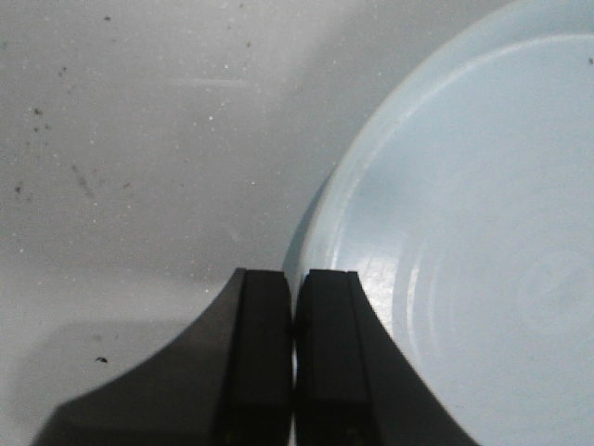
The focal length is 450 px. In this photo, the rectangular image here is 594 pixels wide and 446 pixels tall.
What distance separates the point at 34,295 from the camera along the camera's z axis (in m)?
0.127

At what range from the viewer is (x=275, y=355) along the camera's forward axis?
8.3cm

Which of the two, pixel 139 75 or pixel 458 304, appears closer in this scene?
pixel 139 75

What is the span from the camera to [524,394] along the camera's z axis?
152mm

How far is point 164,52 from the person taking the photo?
12.2 cm

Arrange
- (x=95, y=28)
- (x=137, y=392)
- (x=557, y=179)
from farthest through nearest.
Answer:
(x=557, y=179)
(x=95, y=28)
(x=137, y=392)

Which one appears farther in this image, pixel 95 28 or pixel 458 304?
pixel 458 304

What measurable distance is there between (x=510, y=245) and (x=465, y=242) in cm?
1.5

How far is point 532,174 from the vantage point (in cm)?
14.1

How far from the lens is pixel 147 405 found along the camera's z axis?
0.065 meters

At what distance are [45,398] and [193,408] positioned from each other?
0.307 feet

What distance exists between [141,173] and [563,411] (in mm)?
158

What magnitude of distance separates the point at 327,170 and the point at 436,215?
0.120 feet

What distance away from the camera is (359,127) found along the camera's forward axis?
0.438ft

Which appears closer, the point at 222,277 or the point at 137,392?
the point at 137,392

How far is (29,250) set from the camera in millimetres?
125

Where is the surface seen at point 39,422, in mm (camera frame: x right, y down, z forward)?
(-76, 64, 134)

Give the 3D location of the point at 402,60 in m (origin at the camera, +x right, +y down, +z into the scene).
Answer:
(0.030, -0.041, 0.133)

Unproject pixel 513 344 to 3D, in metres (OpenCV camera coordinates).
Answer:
(0.070, 0.046, 0.149)

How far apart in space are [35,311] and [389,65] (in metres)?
0.122

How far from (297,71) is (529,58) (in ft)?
0.228

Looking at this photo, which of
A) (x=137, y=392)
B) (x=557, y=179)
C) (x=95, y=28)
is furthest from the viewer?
(x=557, y=179)

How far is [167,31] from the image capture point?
0.121m
